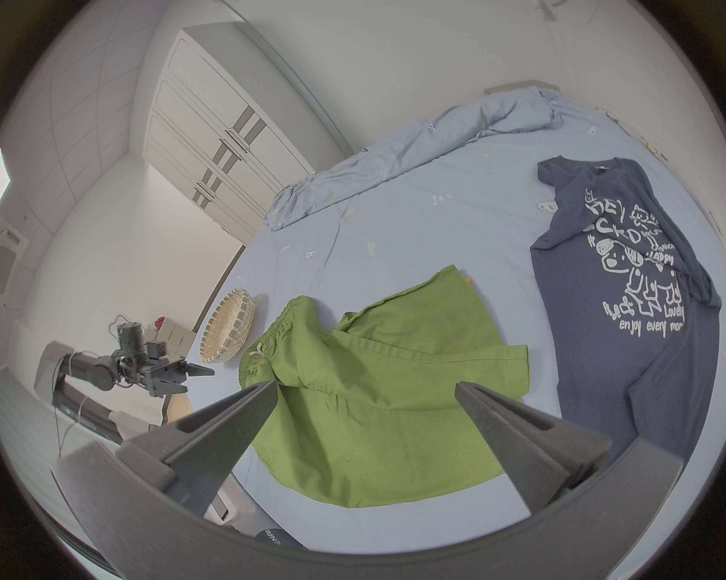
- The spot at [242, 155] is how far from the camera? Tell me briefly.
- About 114.2 cm from the camera.
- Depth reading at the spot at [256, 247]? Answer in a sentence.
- It's about 105.2 cm away.
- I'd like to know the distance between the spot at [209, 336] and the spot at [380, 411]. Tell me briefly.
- About 68.1 cm, straight-line.
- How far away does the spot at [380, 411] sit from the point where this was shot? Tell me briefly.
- 23.1 cm.
